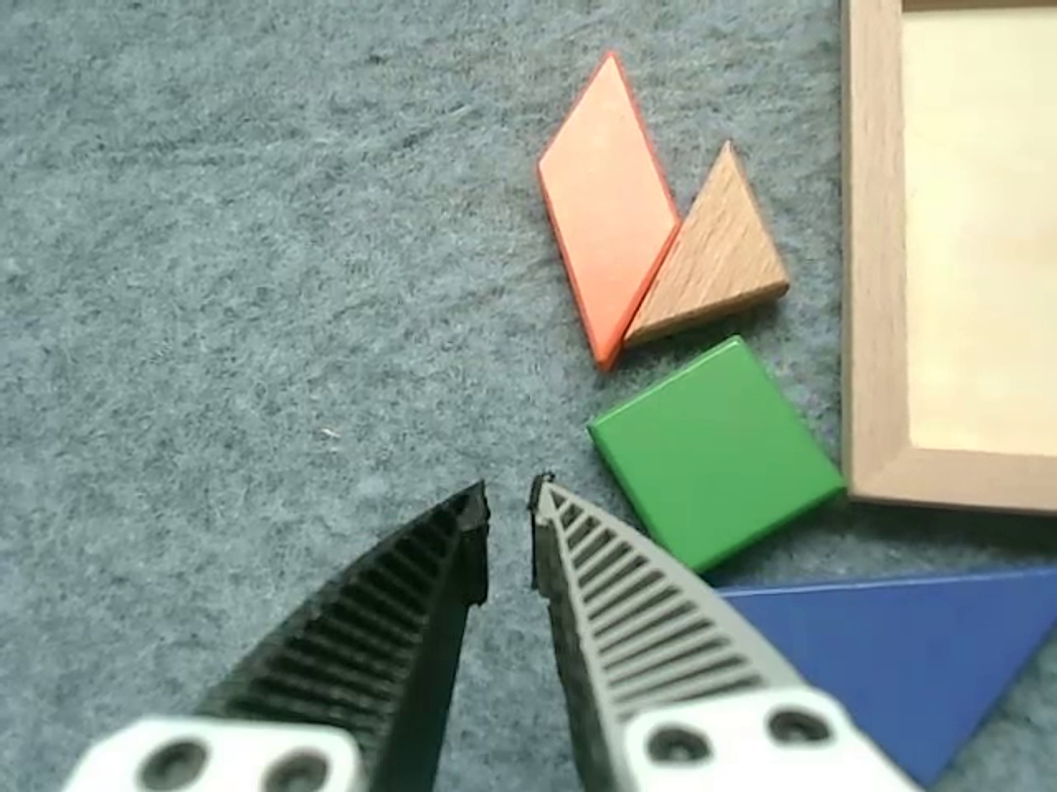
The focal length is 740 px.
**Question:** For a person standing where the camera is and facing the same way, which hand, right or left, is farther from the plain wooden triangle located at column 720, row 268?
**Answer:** left

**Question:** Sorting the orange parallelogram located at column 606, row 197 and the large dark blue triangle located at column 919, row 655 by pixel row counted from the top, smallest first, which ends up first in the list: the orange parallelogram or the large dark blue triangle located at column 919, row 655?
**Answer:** the orange parallelogram

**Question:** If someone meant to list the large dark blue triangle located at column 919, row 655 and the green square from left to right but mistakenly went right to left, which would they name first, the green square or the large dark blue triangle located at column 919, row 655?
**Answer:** the large dark blue triangle

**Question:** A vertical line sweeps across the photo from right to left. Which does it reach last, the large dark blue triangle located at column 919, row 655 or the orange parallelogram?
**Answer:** the orange parallelogram

